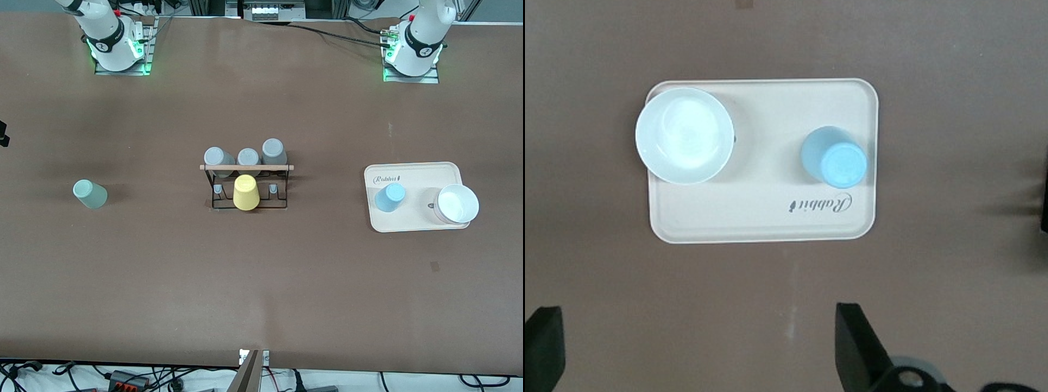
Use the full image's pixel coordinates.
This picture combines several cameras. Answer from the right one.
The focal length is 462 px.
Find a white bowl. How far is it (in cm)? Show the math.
Pixel: (685, 137)
Opposite edges: (636, 135), (733, 135)
Size in the image = 733 − 636 = 97 px
True size ≈ 12.0 cm
Depth = focal length × true size / size in the image = 462 × 12.0 / 97 = 57.2 cm
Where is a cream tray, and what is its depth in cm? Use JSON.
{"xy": [752, 210], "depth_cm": 62.8}
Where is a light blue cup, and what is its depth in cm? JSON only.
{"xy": [834, 160], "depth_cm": 53.5}
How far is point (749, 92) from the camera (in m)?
0.606
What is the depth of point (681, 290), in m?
0.641
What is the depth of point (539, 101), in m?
0.600
